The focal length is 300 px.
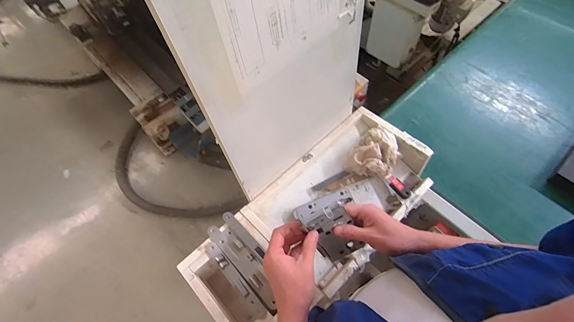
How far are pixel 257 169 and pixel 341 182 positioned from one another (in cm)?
22.3

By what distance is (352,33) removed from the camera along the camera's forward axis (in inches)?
21.57

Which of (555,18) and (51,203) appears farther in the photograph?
(51,203)

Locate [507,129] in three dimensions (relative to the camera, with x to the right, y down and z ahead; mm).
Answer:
(762, -108, 1040)

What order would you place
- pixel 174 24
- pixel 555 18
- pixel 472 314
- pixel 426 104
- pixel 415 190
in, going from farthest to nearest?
pixel 555 18 → pixel 426 104 → pixel 415 190 → pixel 174 24 → pixel 472 314

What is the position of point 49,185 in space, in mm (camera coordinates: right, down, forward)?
(-1729, 181, 2190)

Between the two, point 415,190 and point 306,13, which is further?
point 415,190

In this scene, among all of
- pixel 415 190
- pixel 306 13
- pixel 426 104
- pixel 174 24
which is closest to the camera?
pixel 174 24

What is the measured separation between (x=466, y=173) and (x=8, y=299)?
2.453 metres

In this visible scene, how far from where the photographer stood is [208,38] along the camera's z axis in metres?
0.342

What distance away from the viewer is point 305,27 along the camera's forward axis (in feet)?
1.467

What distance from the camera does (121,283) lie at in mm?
1774

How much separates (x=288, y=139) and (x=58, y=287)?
76.52 inches

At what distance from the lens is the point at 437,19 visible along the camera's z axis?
68.59 inches

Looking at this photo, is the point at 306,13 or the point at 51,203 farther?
the point at 51,203

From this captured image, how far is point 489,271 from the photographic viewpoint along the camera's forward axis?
0.961 ft

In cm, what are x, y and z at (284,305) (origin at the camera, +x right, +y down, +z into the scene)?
(-0.4, 20.8, 43.2)

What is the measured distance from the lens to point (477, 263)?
31.0cm

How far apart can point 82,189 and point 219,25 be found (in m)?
2.289

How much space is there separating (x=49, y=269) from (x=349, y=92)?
6.998ft

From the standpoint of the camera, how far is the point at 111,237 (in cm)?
191.5

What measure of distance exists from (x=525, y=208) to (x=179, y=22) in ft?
3.411

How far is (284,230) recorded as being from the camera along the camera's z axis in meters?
0.489
